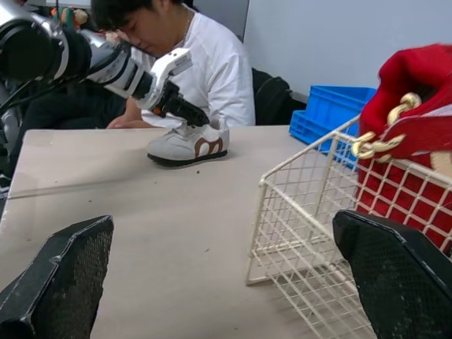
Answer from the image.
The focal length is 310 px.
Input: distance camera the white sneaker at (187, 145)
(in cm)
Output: Roughly 49.8 centimetres.
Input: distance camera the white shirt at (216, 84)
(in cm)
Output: Roughly 86.3 centimetres.
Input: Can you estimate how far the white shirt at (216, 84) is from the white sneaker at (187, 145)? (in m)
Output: Roughly 0.435 metres.
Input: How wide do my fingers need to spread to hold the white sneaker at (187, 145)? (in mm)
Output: Roughly 67 millimetres.
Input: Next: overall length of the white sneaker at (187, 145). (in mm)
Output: Roughly 143 millimetres.
